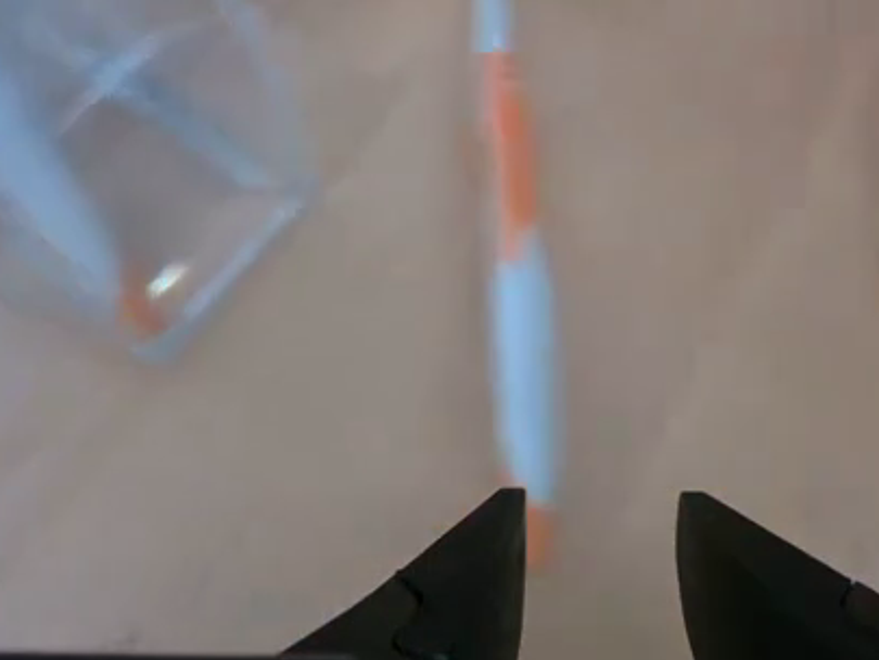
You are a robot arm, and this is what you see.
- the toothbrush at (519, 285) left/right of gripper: Left.
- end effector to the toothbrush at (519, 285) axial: 5.7 centimetres.
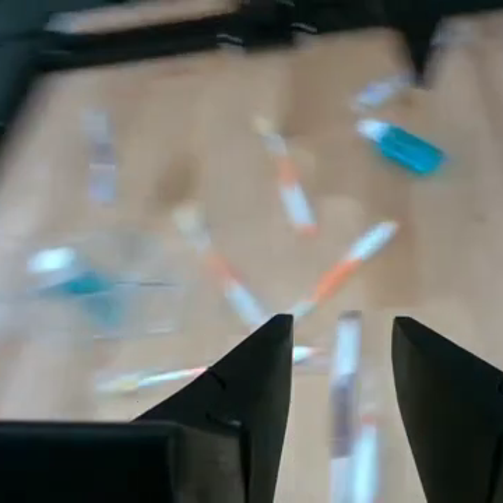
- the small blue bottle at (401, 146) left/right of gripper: Right.
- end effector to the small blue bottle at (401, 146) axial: 40.3 centimetres.
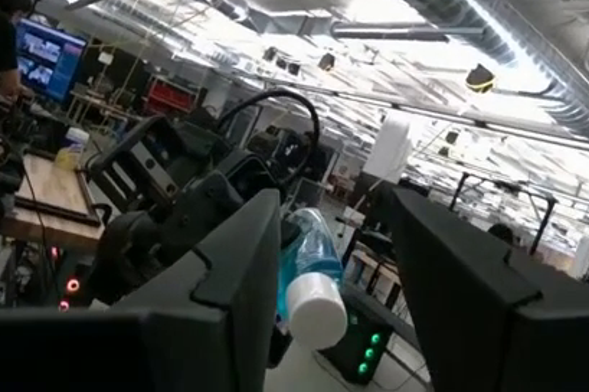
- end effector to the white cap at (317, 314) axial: 4.5 centimetres.
